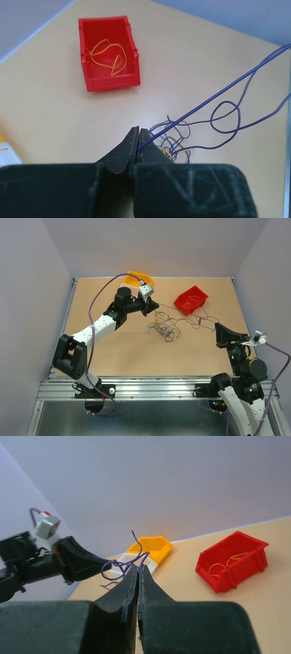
**Looking at this photo, what's the depth of the spot at (236,597)?**
approximately 18 inches

**Estimate how far from the lens the spot at (13,456) is.**
approximately 34 inches

**Find the distance between the spot at (198,531) and the camera.**
approximately 31 inches

**What's the range from the camera to the spot at (31,461)?**
approximately 34 inches

**For this image, determine the depth of the spot at (207,497).**
approximately 27 inches

**Can you tell me whether the spot at (254,593) or the spot at (206,457) is closer to the camera?**
the spot at (254,593)

